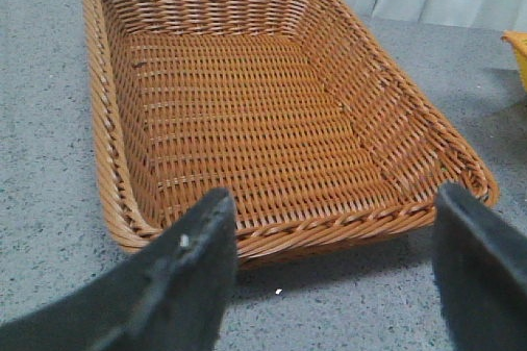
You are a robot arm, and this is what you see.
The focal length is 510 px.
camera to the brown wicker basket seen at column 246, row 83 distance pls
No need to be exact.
18 in
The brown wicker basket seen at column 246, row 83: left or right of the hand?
left
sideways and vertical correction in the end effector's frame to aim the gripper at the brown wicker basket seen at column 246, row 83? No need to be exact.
left 3 in, down 3 in
